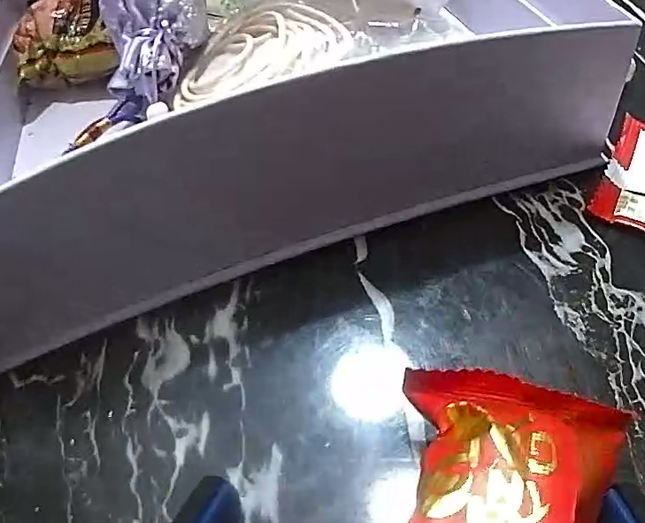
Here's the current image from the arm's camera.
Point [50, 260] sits 130 mm from the camera.
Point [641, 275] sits 142 mm from the camera.
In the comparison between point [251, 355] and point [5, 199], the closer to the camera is point [5, 199].
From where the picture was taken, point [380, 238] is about 161 mm away.
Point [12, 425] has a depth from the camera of 139 mm.
